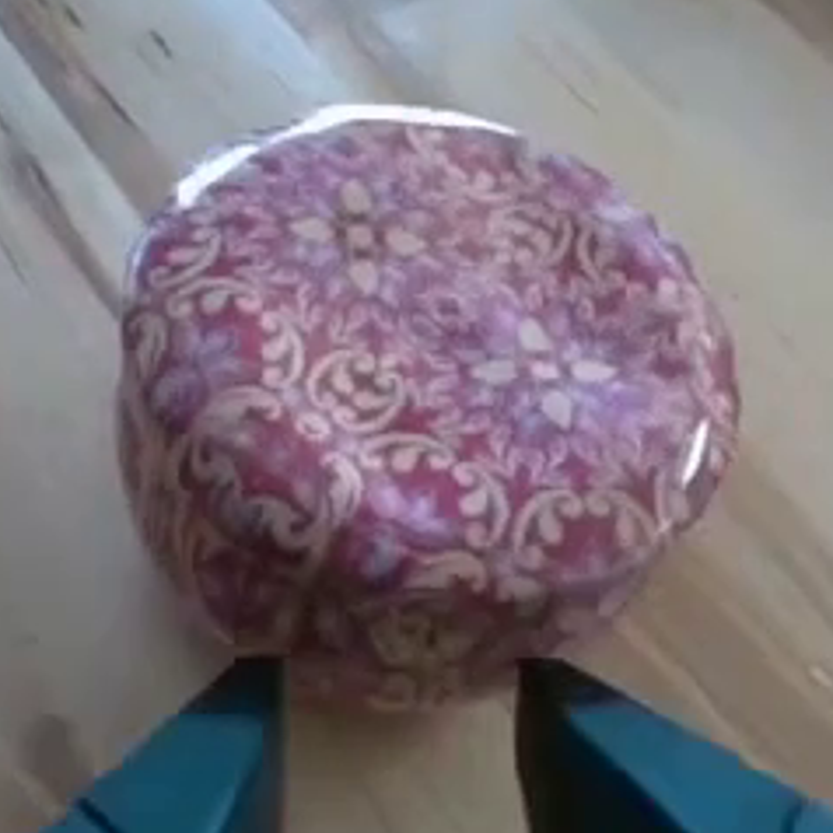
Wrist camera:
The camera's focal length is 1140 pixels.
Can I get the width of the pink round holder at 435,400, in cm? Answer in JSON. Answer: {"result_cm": 6.1}
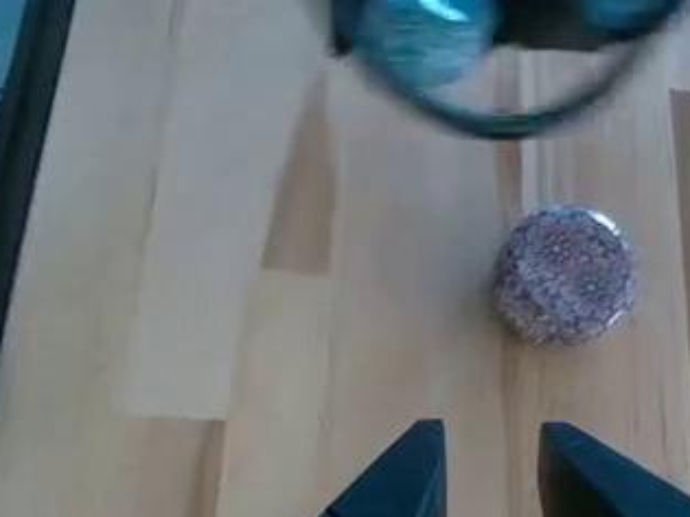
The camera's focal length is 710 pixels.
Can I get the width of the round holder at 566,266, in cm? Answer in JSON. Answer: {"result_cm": 6.2}
